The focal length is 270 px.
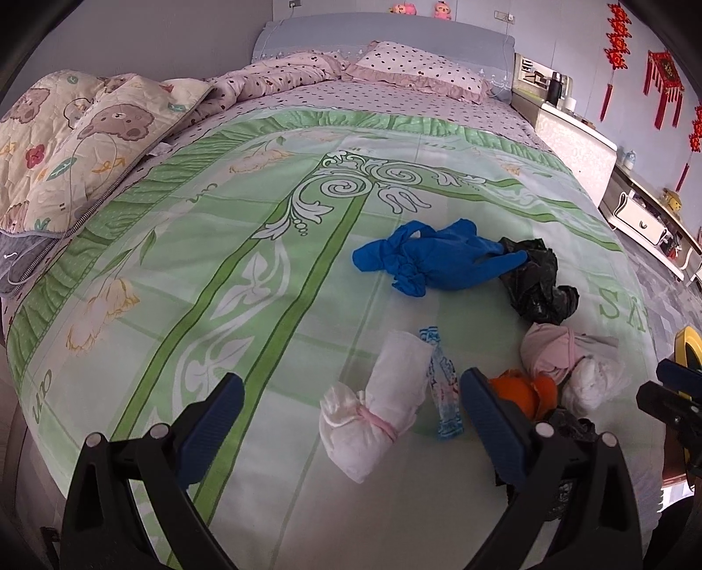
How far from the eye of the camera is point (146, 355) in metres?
0.173

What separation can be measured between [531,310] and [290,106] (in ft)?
2.803

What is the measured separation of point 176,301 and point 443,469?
251mm

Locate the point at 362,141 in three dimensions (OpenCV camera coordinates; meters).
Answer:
(0.022, -0.304, 0.459)

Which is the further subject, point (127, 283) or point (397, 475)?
point (127, 283)

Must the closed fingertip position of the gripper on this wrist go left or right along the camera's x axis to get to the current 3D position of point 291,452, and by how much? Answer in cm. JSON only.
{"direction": "left", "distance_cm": 3.6}

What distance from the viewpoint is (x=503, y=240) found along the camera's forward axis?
258 millimetres

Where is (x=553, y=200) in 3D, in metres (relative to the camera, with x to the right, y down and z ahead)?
(0.339, -0.165, 0.337)

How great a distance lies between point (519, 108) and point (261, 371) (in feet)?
5.594

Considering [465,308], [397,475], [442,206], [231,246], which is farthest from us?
[442,206]

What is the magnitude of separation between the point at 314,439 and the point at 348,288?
0.405 ft

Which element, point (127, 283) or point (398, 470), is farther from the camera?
point (127, 283)

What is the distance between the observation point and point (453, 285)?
210mm

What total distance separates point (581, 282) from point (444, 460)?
0.844 feet

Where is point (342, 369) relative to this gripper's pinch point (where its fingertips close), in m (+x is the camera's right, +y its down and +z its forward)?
(-0.006, 0.013, 0.048)

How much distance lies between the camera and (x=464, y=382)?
106mm

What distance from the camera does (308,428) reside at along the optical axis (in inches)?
5.97

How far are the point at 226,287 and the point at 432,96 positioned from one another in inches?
55.05

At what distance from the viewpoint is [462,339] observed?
193 millimetres

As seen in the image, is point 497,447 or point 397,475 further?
point 397,475

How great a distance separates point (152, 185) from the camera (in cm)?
36.8

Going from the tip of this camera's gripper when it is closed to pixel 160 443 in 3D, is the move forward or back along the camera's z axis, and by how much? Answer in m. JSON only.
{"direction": "back", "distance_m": 0.075}

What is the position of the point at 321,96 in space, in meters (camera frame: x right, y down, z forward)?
(-0.111, -0.755, 0.796)

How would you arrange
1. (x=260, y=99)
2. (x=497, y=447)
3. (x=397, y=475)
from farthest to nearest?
(x=260, y=99), (x=397, y=475), (x=497, y=447)

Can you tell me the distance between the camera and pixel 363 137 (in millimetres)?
480

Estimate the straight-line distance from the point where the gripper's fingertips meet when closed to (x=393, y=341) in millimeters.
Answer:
29

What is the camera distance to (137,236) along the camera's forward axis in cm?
26.9
